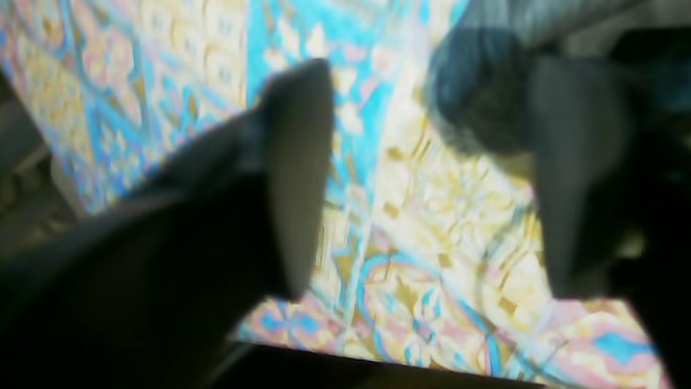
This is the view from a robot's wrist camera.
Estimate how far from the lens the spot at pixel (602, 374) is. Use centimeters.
20.8 centimeters or so.

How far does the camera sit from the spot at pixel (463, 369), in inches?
10.6 inches.

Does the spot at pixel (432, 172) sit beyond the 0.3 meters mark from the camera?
No

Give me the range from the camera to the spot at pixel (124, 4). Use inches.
Around 13.8 inches.

